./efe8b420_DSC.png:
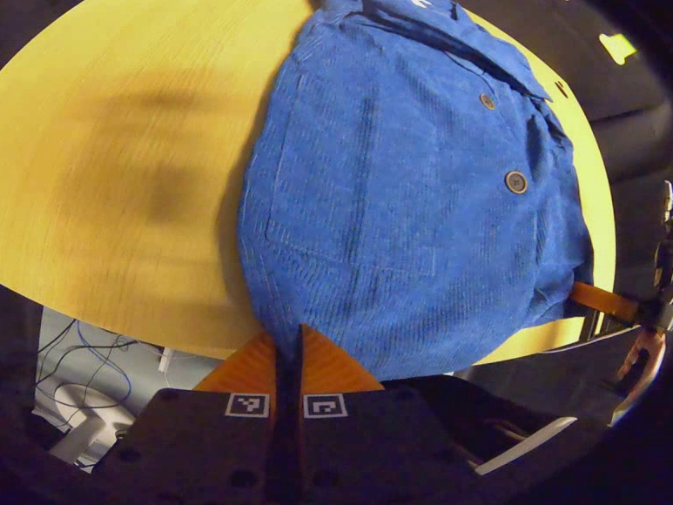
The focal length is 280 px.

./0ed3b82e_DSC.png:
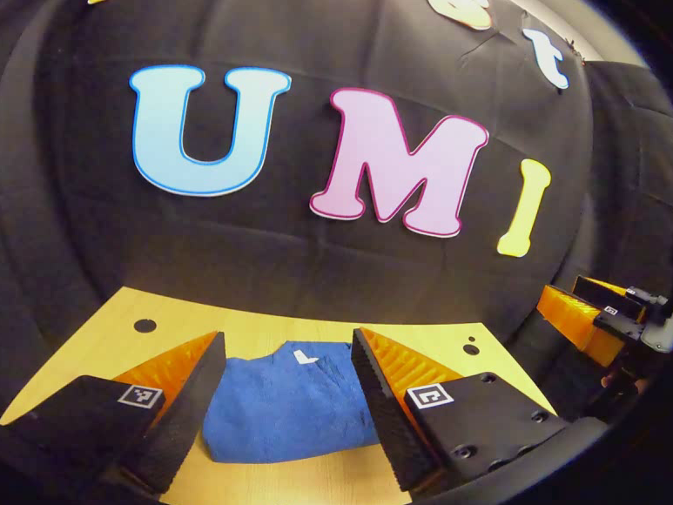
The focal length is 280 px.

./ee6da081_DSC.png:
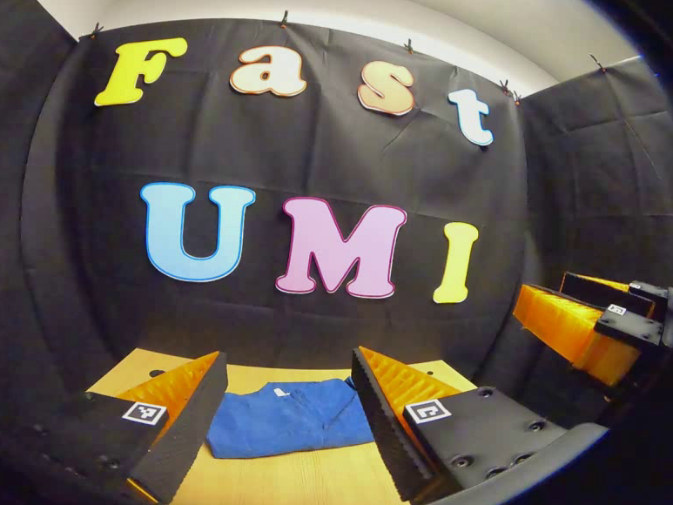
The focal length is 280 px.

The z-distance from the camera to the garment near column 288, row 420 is 59.9 cm.
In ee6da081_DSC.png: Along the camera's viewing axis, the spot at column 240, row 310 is 76.1 cm out.
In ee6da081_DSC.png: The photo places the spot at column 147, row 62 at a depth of 55.4 cm.
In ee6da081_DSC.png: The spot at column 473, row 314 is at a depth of 93.4 cm.
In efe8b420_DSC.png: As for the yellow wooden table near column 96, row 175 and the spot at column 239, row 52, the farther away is the spot at column 239, row 52.
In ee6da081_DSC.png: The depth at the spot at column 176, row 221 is 66.5 cm.
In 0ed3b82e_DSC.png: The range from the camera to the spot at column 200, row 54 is 35.1 cm.
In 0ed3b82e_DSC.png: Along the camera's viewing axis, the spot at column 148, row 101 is 36.4 cm out.
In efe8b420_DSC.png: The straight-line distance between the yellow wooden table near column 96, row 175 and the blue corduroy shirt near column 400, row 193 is 21.2 cm.
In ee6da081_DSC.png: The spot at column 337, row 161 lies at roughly 74.5 cm from the camera.
